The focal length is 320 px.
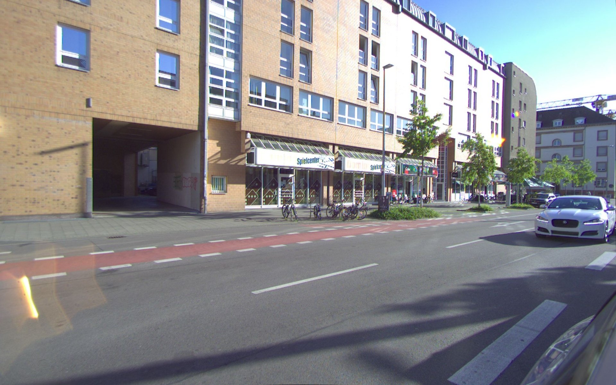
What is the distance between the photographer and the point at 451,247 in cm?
860

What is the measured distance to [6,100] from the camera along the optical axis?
40.3 feet

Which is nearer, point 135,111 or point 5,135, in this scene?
point 5,135

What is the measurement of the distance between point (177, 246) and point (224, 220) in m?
6.15

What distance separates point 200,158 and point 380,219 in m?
10.3

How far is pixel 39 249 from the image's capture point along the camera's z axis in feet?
26.0

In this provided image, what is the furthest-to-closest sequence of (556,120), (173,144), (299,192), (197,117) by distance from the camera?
1. (556,120)
2. (299,192)
3. (173,144)
4. (197,117)

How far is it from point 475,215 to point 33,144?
23786mm

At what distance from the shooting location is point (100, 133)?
1955 centimetres

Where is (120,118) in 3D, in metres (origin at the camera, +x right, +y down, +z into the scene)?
(-8.52, -3.15, 14.77)

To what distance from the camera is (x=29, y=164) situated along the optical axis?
12774mm

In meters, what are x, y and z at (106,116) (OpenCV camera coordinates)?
(-8.93, -3.15, 14.44)

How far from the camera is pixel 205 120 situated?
1723cm

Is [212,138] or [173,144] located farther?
[173,144]

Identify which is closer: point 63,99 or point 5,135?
point 5,135

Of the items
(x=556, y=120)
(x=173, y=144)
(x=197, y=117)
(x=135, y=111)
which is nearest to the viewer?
(x=135, y=111)

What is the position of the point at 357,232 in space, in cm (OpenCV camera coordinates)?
(192, 151, 1144)

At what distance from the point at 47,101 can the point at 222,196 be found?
9018 millimetres

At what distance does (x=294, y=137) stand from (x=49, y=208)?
14.2 meters

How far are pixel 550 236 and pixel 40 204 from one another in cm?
1931

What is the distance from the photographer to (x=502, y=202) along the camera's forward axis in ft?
119

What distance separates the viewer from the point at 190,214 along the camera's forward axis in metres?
16.2

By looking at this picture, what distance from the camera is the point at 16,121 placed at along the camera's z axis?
1249cm
